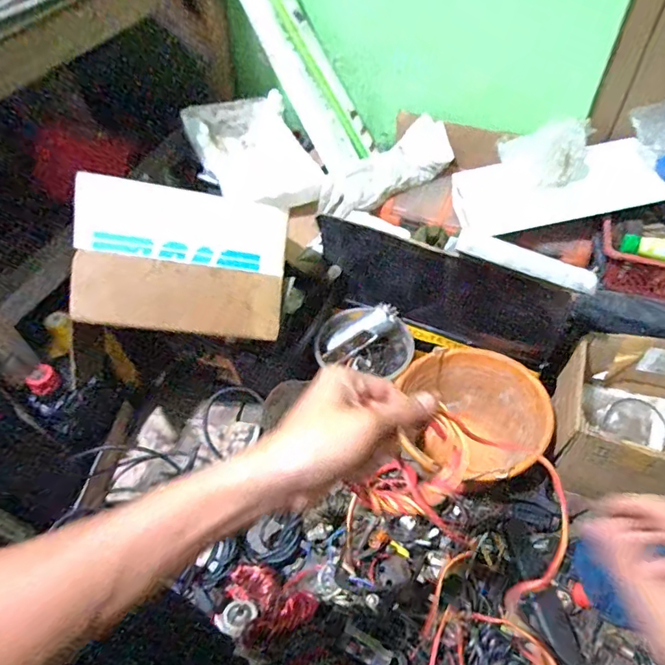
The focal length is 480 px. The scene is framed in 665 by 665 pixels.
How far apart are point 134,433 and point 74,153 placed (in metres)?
0.48

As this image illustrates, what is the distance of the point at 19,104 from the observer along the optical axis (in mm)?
697

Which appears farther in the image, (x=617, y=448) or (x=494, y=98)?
(x=494, y=98)

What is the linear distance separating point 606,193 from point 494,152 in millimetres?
208

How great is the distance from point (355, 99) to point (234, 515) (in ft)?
2.99

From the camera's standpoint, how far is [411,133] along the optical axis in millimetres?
964

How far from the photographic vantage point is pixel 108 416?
0.88m

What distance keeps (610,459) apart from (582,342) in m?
0.20

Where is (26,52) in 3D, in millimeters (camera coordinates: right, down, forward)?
(-375, -344, 678)

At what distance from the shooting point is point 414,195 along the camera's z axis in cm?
93.8

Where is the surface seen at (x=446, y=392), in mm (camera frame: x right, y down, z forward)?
(219, 117, 879)

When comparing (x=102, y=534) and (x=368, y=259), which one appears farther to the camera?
(x=368, y=259)

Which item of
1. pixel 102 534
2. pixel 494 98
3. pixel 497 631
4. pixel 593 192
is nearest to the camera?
pixel 102 534

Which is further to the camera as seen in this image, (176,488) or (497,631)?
(497,631)

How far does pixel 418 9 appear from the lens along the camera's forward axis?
2.918ft

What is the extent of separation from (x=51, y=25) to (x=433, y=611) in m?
0.93

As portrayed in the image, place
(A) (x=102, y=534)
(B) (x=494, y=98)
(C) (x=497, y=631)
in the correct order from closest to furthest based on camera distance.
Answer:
(A) (x=102, y=534)
(C) (x=497, y=631)
(B) (x=494, y=98)

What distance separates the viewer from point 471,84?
3.104 ft

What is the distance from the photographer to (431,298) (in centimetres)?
86.1

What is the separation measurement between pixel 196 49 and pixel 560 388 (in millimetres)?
889

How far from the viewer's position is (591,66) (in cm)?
85.4

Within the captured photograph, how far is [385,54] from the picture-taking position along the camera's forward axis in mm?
940

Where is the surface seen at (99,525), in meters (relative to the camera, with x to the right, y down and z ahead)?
(-0.130, 0.111, 0.279)
